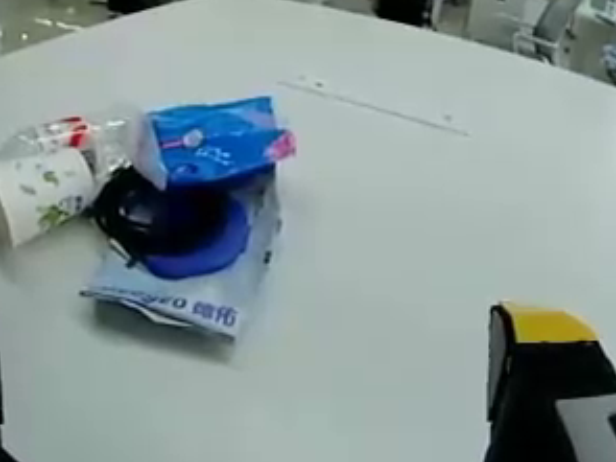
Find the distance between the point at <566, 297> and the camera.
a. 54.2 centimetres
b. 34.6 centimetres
b
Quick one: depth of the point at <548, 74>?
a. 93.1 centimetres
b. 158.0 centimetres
a
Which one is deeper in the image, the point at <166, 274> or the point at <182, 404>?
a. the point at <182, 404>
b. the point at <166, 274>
b
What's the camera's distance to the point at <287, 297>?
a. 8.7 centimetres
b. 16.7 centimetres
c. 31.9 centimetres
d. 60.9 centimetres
c
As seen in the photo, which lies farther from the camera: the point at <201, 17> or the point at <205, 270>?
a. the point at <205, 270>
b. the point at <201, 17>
b
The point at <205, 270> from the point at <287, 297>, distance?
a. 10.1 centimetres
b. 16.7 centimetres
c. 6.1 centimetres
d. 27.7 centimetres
c
